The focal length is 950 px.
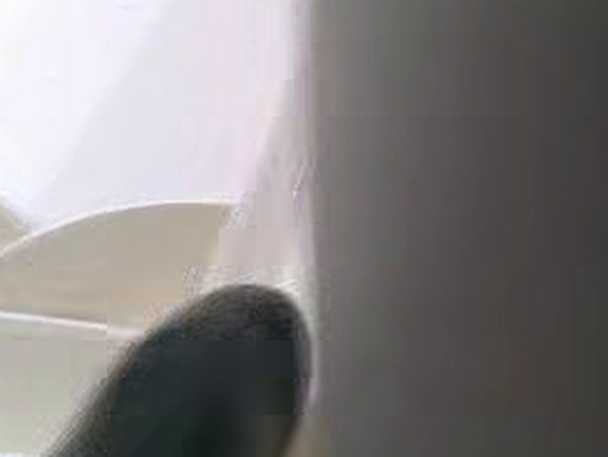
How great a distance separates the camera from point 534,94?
50mm

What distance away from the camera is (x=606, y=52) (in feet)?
0.16

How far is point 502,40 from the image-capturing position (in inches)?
1.95

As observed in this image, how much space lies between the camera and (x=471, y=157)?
53 mm
